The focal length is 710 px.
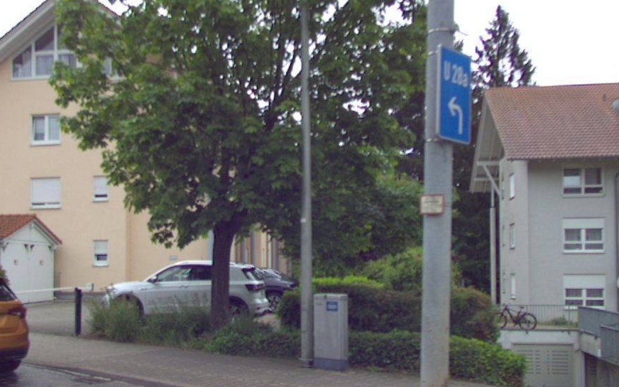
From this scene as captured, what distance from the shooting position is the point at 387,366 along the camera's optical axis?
991cm

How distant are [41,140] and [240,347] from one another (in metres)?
22.9

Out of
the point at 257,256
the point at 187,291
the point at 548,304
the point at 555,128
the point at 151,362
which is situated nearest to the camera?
the point at 151,362

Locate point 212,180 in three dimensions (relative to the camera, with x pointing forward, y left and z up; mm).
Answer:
(12655, 1751, 237)

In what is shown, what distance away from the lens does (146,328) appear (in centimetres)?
1273

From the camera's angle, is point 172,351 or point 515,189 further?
point 515,189

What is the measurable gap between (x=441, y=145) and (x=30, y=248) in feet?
77.6

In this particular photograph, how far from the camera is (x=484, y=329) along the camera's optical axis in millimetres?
11562

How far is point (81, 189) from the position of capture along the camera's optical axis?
3013cm

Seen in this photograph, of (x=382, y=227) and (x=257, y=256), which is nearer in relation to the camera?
(x=382, y=227)

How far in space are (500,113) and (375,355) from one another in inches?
1303

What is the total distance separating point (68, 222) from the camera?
3003 centimetres

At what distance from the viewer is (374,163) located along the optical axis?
1161 cm

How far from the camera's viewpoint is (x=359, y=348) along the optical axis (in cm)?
1023

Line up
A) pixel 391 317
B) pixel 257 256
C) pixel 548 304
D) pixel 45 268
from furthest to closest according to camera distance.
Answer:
pixel 257 256
pixel 548 304
pixel 45 268
pixel 391 317

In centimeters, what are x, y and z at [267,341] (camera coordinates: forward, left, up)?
(1128, 69, -232)

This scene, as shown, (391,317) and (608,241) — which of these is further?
(608,241)

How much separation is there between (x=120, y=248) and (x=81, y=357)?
19019 mm

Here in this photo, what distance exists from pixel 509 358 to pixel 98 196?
24.0m

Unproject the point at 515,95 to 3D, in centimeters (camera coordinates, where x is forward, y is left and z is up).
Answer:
(4317, -1183, 543)

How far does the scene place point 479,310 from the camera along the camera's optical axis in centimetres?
1161

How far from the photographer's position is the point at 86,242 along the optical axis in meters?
29.9

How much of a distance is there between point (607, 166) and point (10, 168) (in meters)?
28.7
